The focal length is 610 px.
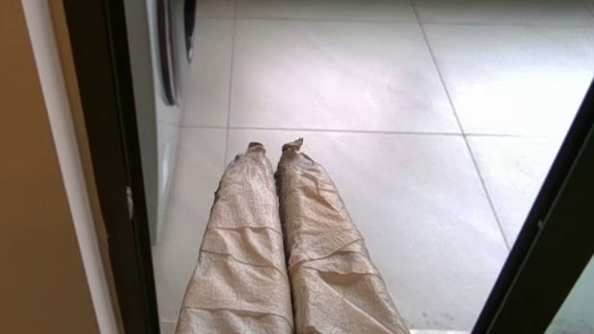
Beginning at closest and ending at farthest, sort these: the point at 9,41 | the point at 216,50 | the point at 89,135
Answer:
the point at 9,41
the point at 89,135
the point at 216,50

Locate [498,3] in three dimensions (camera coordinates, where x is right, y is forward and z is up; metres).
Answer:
(0.635, 2.092, 0.522)

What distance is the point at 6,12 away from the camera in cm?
42.9

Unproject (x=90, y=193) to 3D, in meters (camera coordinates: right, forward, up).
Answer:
(-0.231, 0.660, -0.029)

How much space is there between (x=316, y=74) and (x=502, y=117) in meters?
0.498

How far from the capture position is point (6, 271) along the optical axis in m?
0.632

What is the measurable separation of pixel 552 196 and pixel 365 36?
1.259 m

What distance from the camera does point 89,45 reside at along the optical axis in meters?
0.541

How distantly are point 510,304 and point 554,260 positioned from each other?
0.306 ft

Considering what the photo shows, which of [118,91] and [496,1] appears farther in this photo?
[496,1]

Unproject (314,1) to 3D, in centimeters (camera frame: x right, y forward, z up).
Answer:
(5.0, 204.6, 53.6)

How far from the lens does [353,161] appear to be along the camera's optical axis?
148.8 centimetres

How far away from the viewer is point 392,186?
56.56 inches

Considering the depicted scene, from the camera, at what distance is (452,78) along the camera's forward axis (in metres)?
1.773

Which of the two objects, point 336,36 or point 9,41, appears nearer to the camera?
point 9,41

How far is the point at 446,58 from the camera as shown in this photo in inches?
72.48

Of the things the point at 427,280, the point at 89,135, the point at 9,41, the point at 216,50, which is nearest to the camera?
the point at 9,41

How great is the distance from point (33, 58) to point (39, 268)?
269 millimetres

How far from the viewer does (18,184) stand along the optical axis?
54.5 cm

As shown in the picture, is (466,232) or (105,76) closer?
(105,76)

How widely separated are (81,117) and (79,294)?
207mm

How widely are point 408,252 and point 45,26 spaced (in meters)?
0.958

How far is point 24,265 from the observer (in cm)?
62.5
